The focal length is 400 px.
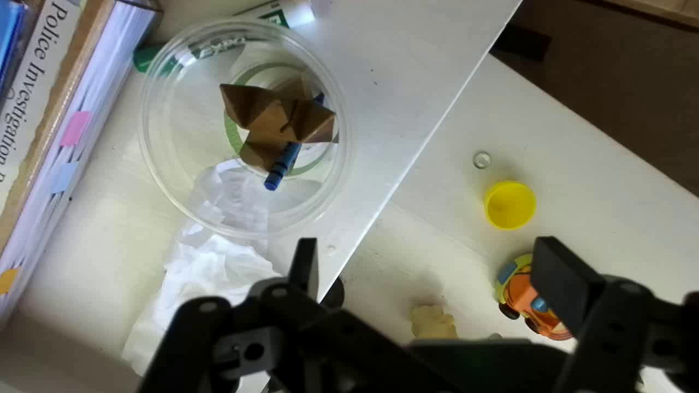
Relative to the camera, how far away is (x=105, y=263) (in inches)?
12.75

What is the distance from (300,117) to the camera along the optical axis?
8.90 inches

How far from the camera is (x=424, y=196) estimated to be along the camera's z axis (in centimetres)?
52.7

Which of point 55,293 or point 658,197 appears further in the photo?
point 658,197

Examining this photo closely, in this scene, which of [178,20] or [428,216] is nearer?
[178,20]

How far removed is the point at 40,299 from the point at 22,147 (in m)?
0.160

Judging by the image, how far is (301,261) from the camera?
13.6 cm

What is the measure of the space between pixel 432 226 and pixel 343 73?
1.035 feet

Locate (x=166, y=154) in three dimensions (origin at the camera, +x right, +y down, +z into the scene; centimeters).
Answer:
(-13.6, -3.3, 29.3)

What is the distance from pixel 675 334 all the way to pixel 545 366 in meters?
0.052

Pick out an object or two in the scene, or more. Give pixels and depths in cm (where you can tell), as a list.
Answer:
- blue crayon (282, 167): 23.6 cm
- crumpled white sheet (209, 273): 31.2 cm
- clear tub (177, 136)
- marker (282, 15): 25.5 cm
- yellow cup (509, 206): 51.6 cm
- orange toy car (525, 303): 50.0 cm

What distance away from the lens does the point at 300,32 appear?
26.5 cm

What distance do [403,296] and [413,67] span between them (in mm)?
378

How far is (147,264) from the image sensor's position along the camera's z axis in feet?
1.056

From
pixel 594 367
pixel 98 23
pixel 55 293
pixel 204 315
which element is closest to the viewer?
pixel 594 367

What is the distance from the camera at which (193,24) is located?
26.4cm

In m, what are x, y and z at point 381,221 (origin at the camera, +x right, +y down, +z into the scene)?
(0.040, 0.030, 0.538)

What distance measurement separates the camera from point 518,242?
21.10 inches
